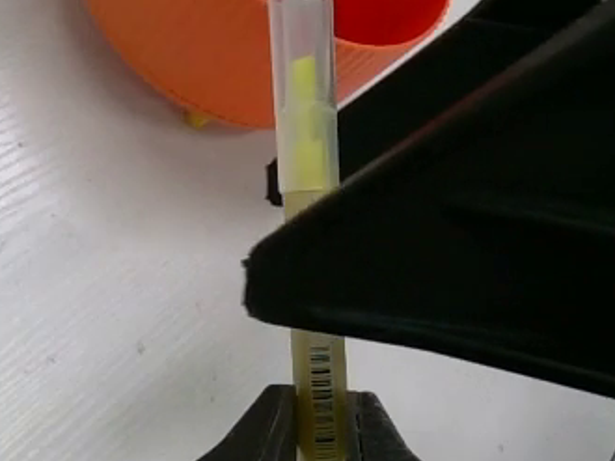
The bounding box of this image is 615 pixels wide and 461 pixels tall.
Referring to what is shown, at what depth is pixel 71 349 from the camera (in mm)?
276

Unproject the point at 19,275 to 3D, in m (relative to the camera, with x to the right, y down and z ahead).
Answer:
(-0.106, 0.017, 0.276)

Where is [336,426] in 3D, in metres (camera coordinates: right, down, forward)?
(0.006, 0.040, 0.144)

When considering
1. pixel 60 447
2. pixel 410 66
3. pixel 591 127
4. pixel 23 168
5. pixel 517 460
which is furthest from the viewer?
pixel 517 460

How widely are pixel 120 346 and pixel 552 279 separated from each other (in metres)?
0.214

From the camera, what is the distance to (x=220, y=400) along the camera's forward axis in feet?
0.995

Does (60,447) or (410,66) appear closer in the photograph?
(410,66)

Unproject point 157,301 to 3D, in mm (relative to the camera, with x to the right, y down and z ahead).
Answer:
(-62, 30, 303)

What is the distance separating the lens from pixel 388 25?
12.96 inches

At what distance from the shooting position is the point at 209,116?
32.0 cm

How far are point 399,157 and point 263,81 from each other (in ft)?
0.633

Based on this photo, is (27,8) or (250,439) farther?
(27,8)

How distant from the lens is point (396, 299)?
115mm

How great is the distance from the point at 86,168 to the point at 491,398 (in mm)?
242

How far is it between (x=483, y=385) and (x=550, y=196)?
0.308 metres

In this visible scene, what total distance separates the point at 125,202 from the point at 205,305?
0.054m

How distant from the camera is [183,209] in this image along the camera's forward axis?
0.325 m

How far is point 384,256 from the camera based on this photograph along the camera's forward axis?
0.114 meters

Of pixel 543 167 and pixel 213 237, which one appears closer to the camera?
pixel 543 167

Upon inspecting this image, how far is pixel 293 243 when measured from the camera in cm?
11.6

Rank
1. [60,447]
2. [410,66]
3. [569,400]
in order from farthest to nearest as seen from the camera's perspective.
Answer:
[569,400], [60,447], [410,66]

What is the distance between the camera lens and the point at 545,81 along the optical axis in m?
0.105
